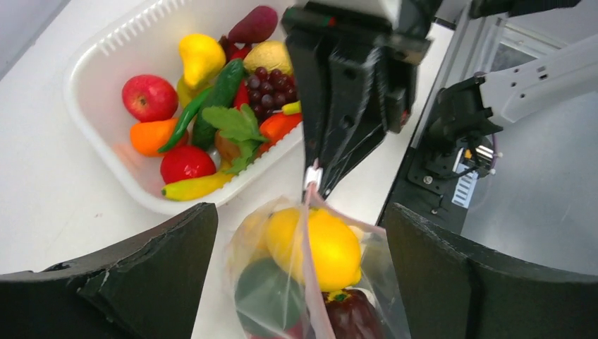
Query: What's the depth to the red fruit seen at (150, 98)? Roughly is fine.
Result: about 45 centimeters
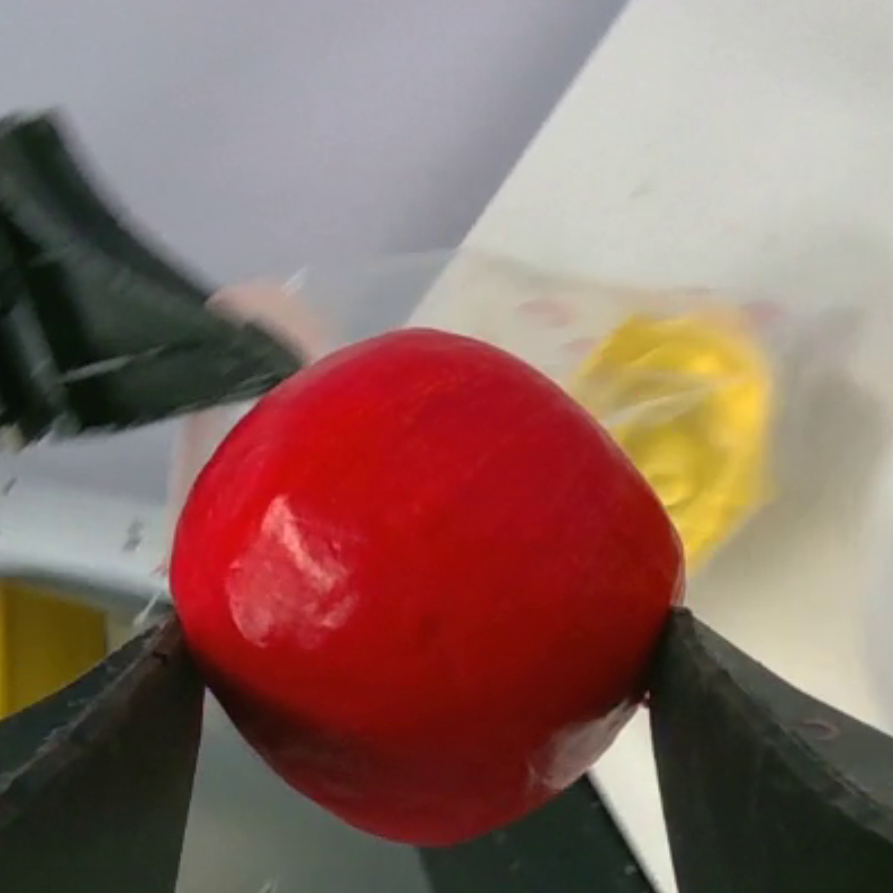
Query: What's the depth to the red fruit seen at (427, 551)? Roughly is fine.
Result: about 11 centimeters
